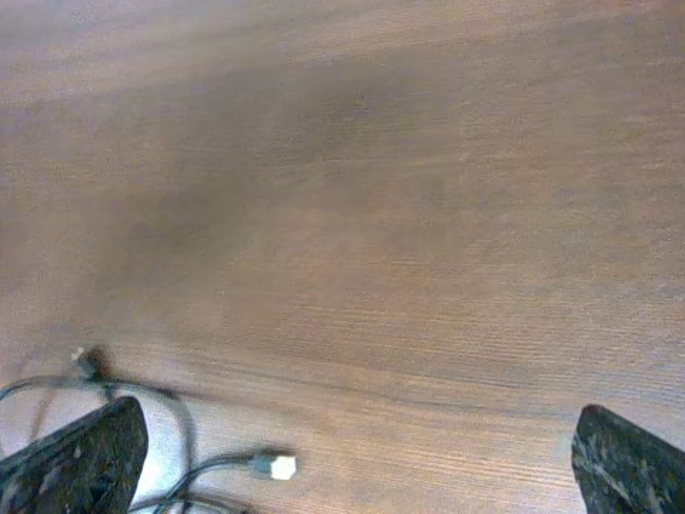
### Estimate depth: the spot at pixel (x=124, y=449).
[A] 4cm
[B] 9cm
[B] 9cm

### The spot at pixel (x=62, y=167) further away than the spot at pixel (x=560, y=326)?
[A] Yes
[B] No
[A] Yes

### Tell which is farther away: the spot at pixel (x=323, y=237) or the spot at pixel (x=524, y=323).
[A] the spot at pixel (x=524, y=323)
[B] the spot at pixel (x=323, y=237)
[B] the spot at pixel (x=323, y=237)

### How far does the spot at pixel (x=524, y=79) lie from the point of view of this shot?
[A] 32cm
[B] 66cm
[A] 32cm

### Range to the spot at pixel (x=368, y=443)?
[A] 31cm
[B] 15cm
[A] 31cm

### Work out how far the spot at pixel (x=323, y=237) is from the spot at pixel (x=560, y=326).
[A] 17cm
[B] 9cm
[A] 17cm

